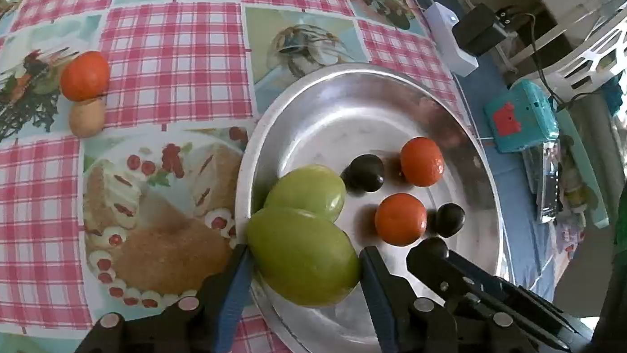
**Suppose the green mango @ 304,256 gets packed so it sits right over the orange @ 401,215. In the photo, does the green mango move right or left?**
right

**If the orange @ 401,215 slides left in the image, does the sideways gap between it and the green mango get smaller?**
yes

